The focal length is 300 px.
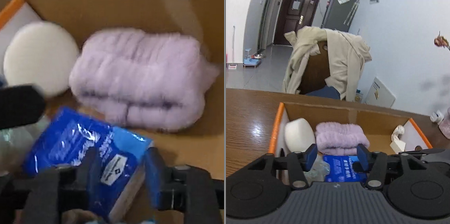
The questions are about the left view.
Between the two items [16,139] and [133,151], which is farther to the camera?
[16,139]

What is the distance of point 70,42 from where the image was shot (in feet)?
0.761

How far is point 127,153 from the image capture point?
15.5 cm

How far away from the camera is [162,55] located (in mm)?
186

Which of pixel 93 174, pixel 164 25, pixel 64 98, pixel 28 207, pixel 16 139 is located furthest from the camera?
pixel 64 98

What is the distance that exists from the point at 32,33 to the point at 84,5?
47mm

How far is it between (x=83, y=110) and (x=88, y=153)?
0.106m

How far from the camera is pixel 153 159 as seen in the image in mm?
124

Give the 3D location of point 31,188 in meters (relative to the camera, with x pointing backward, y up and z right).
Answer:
(-0.086, -0.024, -0.025)

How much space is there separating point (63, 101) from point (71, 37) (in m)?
0.053

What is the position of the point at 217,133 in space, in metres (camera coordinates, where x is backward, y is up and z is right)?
(-0.187, -0.015, 0.069)

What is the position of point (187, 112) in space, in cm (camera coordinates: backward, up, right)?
(-17.0, 0.0, 4.4)

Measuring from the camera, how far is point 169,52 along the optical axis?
0.606ft

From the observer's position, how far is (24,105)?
130 mm

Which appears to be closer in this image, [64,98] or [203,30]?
[203,30]

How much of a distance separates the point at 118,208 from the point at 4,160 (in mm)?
83

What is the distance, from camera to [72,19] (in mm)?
240

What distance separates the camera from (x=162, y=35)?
0.690 feet

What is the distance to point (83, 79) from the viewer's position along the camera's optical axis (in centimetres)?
20.6

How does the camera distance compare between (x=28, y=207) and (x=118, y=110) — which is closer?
(x=28, y=207)

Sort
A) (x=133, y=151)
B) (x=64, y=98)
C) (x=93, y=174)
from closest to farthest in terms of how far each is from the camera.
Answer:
(x=93, y=174) → (x=133, y=151) → (x=64, y=98)

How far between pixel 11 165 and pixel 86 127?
0.182ft

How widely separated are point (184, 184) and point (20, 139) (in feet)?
0.389
